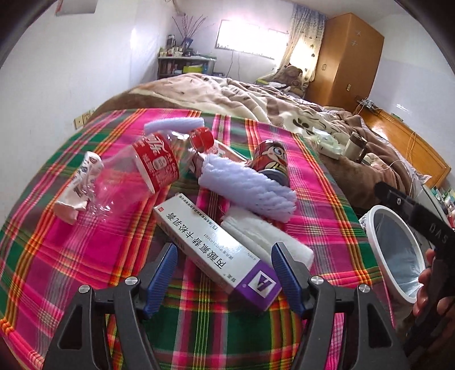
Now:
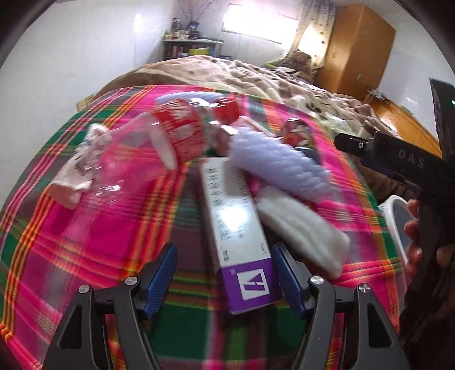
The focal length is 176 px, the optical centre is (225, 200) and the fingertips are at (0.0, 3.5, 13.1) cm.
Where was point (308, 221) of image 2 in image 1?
[269, 236]
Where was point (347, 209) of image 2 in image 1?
[320, 223]
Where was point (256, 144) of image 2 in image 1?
[222, 168]
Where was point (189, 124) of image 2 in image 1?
[164, 156]
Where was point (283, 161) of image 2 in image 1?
[245, 183]
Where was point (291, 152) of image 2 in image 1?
[254, 174]
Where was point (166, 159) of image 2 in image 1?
[148, 184]
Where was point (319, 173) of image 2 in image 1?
[283, 193]
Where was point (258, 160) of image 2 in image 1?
[224, 183]
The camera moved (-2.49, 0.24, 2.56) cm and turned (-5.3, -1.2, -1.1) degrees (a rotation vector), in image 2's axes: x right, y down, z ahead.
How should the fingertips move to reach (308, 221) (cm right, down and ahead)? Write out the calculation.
Same point in image 1: (269, 236)
Lens distortion: too large to triangulate
Depth by eye ~ 13.7 cm
Right of the camera ~ 7.0 cm
Down from the camera ~ 1.8 cm
Offset = (right, down, depth) - fingertips = (7.0, 1.8, 13.7) - (0.0, 3.5, 13.1) = (7.0, -1.7, 0.6) cm
Would closing now pinch that exact spot? no
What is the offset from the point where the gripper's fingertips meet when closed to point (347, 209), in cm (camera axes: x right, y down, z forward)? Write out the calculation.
Same point in image 1: (320, 223)
Lens distortion: too large to triangulate
Depth by eye ~ 18.6 cm
Right of the camera ~ 15.7 cm
Down from the camera ~ 1.2 cm
Offset = (right, down, depth) - fingertips = (15.7, 1.2, 18.6) - (0.0, 3.5, 13.1) = (15.7, -2.3, 5.5) cm
Would closing now pinch that exact spot? no
